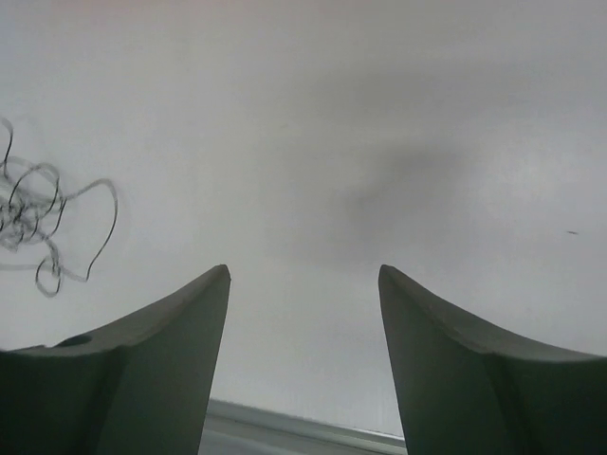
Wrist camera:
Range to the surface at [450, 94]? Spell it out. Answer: two hundred fifty-three millimetres
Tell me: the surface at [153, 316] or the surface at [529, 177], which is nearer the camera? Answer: the surface at [153, 316]
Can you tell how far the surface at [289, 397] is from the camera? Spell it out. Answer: three hundred forty-eight millimetres
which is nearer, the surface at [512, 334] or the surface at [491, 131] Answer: the surface at [512, 334]
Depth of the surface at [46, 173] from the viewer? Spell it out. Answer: three hundred eighty-five millimetres
